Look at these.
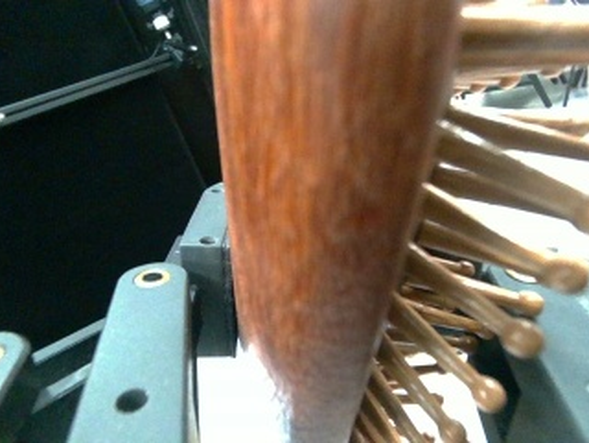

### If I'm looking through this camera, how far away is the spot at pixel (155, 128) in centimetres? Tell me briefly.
120.6 cm or so.

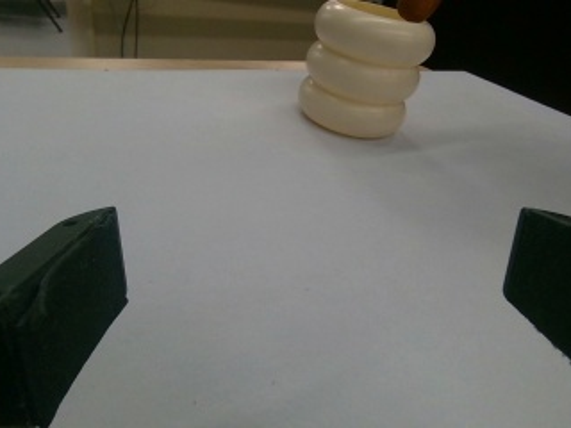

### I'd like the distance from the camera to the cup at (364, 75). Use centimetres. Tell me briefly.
It's about 31.9 cm away.

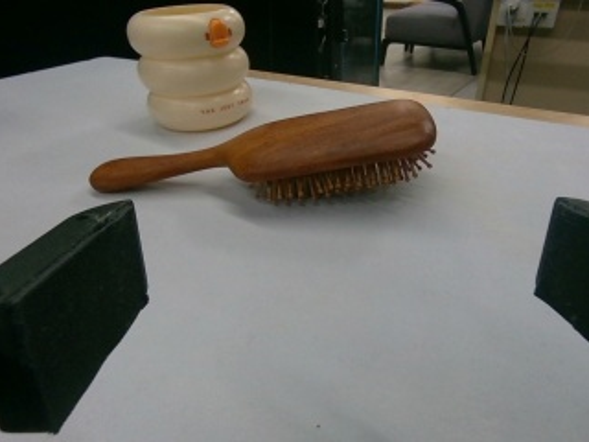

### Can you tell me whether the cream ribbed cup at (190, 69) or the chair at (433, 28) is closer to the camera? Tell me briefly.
The cream ribbed cup, it seems.

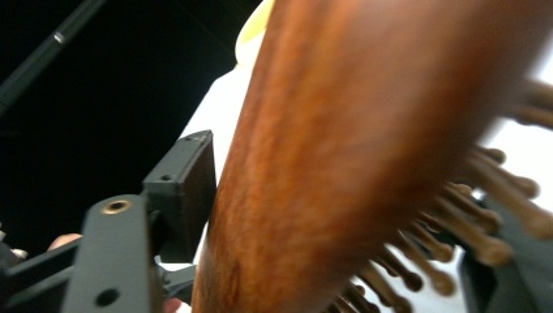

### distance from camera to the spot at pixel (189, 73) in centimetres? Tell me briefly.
123.4 cm.

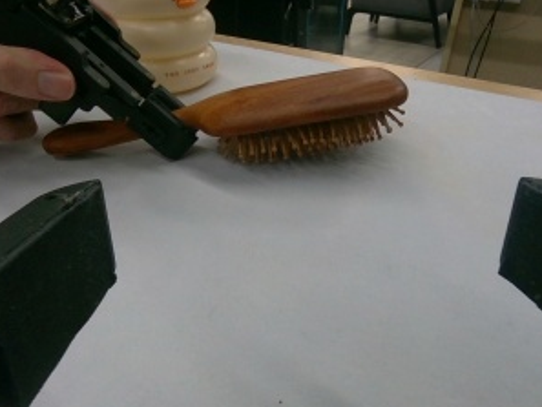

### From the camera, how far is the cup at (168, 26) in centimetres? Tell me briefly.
33.4 cm, roughly.

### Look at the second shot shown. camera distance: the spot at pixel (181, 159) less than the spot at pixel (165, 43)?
yes

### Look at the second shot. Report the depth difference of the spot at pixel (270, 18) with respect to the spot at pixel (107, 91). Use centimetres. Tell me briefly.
by 121.2 cm

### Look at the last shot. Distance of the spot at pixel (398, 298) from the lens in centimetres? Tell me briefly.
It's about 17.1 cm away.

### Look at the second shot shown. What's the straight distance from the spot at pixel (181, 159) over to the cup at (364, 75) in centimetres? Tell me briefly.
roughly 16.5 cm

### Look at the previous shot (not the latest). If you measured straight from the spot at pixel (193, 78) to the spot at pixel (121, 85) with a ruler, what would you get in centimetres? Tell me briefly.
Just about 29.2 cm.

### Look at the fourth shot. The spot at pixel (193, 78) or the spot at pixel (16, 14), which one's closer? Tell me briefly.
the spot at pixel (16, 14)

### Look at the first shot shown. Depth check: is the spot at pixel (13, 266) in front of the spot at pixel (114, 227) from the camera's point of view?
yes

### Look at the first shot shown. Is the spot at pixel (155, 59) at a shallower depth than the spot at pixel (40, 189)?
no

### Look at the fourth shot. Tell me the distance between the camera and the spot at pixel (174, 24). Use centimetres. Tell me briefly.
Approximately 118.9 cm.

